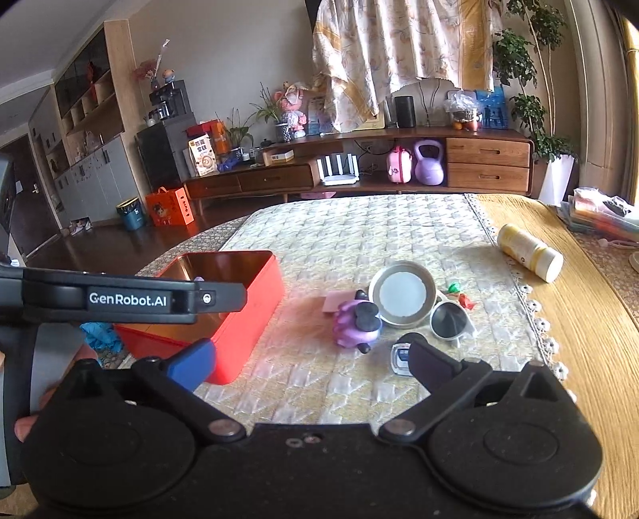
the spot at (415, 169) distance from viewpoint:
5.3 ft.
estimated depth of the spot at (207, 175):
7.0 ft.
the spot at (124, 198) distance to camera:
8.8 ft.
